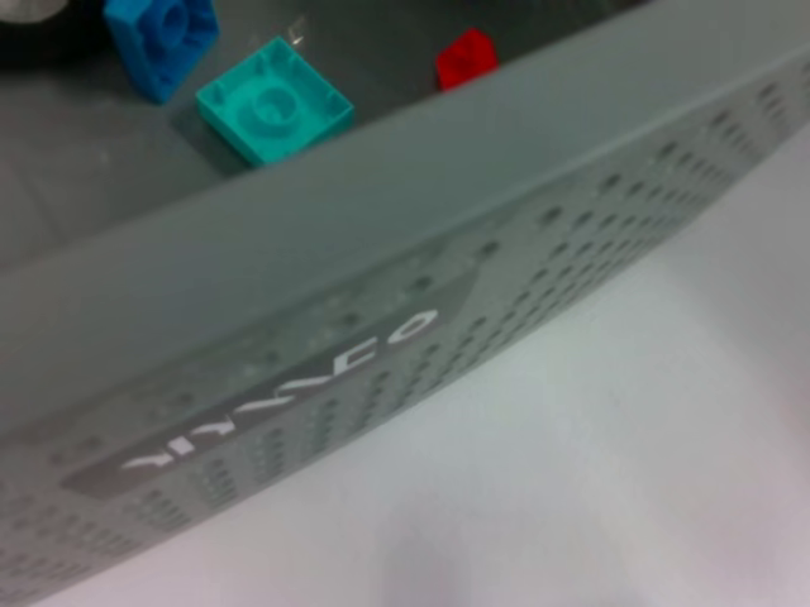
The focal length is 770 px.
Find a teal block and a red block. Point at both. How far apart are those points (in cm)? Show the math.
Teal block: at (272, 103), depth ≈ 22.1 cm
Red block: at (465, 57), depth ≈ 23.2 cm
Offset across the image ≈ 5.8 cm
Depth offset = 23.2 − 22.1 = 1.1 cm
Straight-line distance = √(offset across the image² + depth offset²) = √(5.8² + 1.1²) = 5.9 cm
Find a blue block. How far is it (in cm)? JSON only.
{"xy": [158, 38], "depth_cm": 21.2}
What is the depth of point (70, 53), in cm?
22.1
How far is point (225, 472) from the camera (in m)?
0.129
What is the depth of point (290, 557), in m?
0.193
